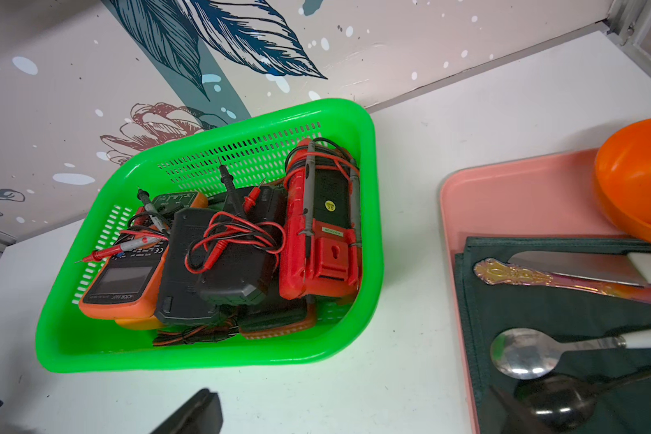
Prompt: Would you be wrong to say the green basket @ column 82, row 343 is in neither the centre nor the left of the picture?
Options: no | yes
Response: yes

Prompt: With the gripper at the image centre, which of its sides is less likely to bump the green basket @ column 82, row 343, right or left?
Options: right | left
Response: right

